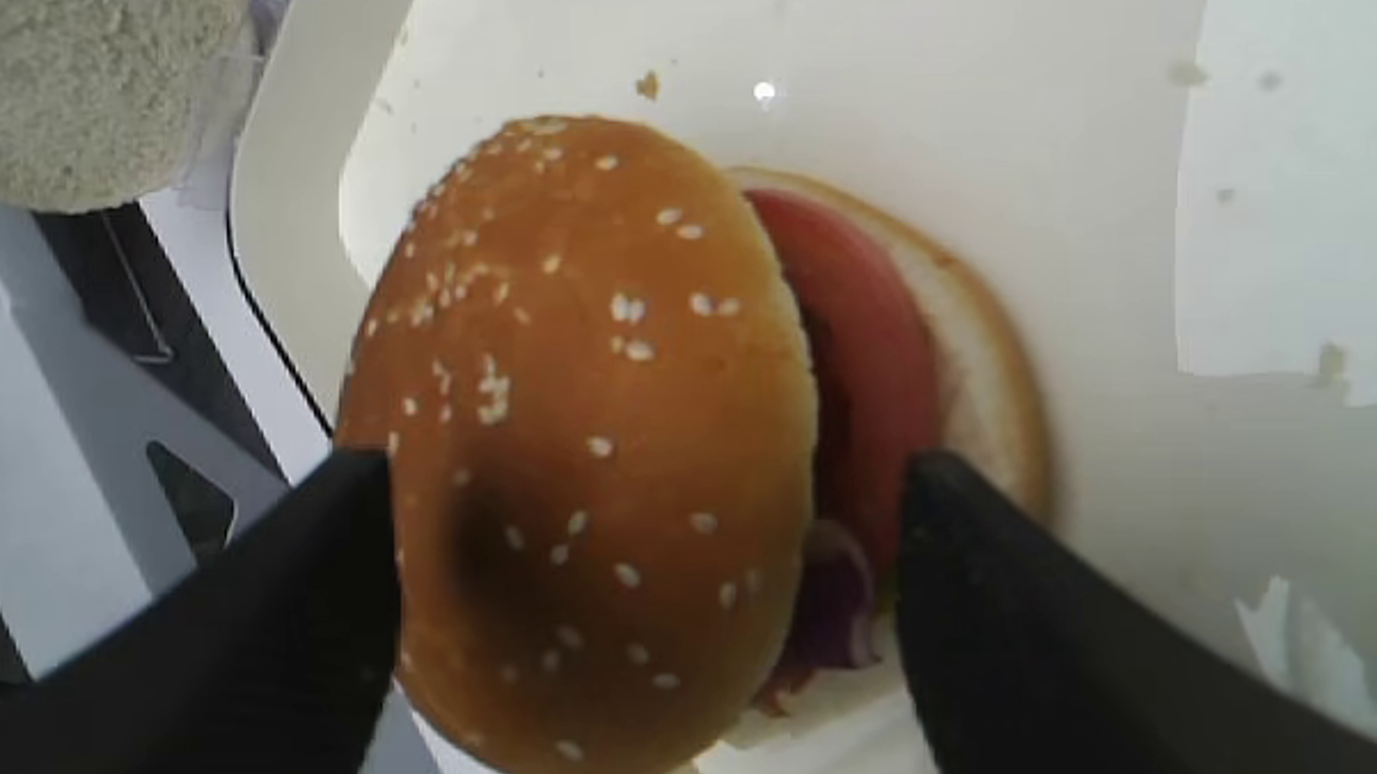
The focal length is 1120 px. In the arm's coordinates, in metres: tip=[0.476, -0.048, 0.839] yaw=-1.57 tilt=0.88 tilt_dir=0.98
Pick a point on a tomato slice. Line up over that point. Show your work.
Tomato slice: pixel (851, 335)
Spot straight below the gripper: (648, 538)
Offset right in the image ≈ -0.002 m
Offset up in the image ≈ 0.021 m
Image right, in the arm's axes = (cos(yaw), sin(yaw)) = (cos(-1.57), sin(-1.57)) = (0.001, -1.000)
Image up, in the arm's axes = (-sin(yaw), cos(yaw)) = (1.000, 0.001)
Move = offset right × image right + offset up × image up = -0.002 × (0.001, -1.000) + 0.021 × (1.000, 0.001) = (0.021, 0.002) m
Goal = tip + move = (0.476, -0.048) + (0.021, 0.002) = (0.497, -0.046) m
Distance to move = √(0.021² + 0.002²) = 0.021 m
Lined up before moving (within 0.02 m)? 0.021 ≥ 0.02, so no
